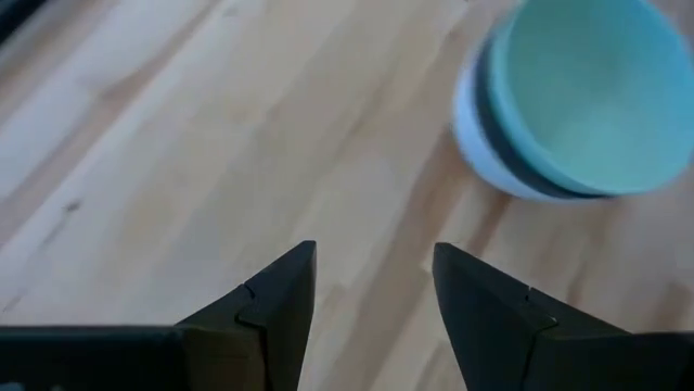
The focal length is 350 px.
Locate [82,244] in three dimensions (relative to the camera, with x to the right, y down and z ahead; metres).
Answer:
(-0.194, 0.034, 0.253)

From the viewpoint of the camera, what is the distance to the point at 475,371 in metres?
0.08

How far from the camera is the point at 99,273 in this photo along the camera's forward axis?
25.2 centimetres

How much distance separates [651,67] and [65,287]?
456mm

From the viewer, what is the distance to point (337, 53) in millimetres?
314

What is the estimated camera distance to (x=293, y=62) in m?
0.30

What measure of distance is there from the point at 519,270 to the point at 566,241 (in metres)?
0.06

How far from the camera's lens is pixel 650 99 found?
0.26m

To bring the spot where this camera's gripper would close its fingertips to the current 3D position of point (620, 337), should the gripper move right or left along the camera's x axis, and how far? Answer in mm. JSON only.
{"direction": "right", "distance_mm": 22}

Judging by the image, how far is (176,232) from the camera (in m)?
0.27

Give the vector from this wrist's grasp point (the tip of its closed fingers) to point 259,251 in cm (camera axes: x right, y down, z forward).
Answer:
(-8.1, 2.2, 16.7)

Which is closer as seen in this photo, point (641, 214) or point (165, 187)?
point (165, 187)

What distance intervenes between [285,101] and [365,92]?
2.82 inches

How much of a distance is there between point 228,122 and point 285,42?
88mm

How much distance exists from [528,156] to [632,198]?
0.23 meters

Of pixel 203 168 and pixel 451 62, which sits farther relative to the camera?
pixel 451 62

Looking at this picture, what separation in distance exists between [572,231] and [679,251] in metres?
0.13

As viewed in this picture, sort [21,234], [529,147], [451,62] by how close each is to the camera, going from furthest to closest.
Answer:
[451,62], [21,234], [529,147]

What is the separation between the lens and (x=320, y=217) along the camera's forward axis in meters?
0.29

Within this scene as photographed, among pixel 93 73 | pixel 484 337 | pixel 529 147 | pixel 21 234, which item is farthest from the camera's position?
pixel 93 73

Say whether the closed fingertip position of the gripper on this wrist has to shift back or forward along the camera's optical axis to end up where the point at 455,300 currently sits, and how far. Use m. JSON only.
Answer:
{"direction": "back", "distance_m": 0.022}

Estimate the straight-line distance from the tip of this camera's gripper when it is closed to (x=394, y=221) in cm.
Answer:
19.4

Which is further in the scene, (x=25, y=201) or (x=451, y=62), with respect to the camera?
(x=451, y=62)

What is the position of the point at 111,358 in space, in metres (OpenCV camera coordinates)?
(-0.024, 0.016, 0.035)

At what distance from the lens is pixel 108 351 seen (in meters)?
0.04

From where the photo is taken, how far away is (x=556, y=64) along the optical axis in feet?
0.89

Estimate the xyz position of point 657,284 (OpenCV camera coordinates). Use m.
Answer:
(0.306, 0.085, 0.345)
